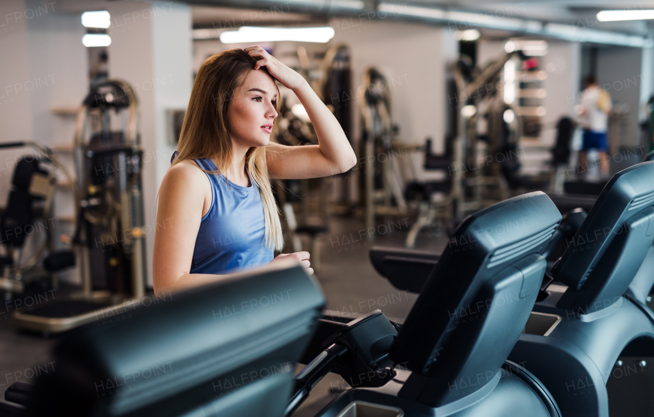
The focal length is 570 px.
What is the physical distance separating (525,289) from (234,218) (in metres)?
0.65

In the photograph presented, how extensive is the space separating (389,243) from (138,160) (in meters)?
3.02

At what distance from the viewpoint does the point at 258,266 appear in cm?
136

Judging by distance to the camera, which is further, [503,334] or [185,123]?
[185,123]

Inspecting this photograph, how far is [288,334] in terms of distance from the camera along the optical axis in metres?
0.57

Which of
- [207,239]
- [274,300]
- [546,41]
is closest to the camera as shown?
[274,300]

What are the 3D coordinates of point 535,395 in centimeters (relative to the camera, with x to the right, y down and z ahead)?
(46, 42, 127)

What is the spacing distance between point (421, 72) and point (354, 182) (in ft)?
5.91

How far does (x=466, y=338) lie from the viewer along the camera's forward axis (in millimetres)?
993

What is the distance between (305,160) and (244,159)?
0.21 metres

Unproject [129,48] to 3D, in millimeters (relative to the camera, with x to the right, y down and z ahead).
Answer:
(-1560, -1259, 4477)

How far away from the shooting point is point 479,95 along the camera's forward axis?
24.0 feet

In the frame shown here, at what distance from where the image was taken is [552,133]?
11719mm

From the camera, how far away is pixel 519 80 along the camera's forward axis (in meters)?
11.8

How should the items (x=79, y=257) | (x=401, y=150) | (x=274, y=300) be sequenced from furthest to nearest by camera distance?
1. (x=401, y=150)
2. (x=79, y=257)
3. (x=274, y=300)

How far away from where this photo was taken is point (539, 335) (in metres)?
1.44

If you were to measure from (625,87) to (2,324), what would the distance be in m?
15.1

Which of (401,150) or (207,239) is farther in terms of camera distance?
(401,150)

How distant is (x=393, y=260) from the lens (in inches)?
81.0

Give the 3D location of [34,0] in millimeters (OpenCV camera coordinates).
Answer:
(-2310, -1641, 4484)

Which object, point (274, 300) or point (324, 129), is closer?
point (274, 300)

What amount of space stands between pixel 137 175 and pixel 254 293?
355 centimetres

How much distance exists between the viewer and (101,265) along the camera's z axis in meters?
4.41
